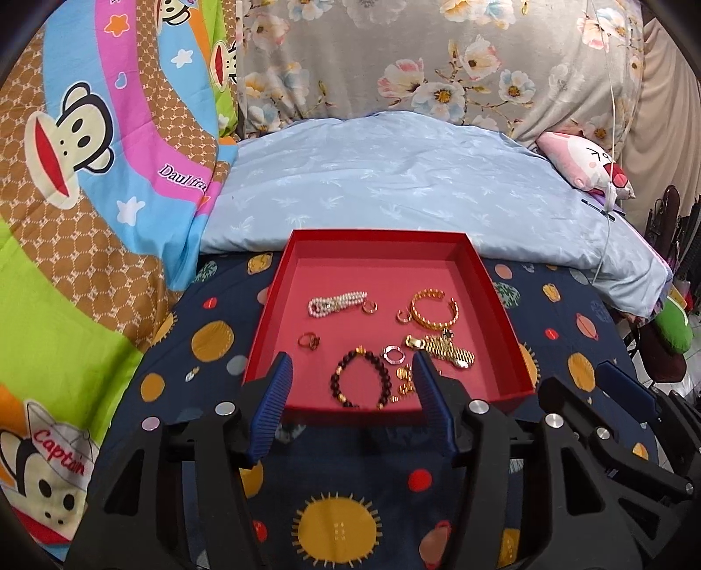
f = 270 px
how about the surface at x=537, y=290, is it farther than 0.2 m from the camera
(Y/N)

Y.

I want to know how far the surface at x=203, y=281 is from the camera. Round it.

Around 0.36 m.

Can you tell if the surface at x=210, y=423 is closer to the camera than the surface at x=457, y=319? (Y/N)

Y.

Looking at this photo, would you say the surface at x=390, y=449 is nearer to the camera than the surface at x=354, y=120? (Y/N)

Y.

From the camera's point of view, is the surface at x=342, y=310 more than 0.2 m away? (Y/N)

Y.

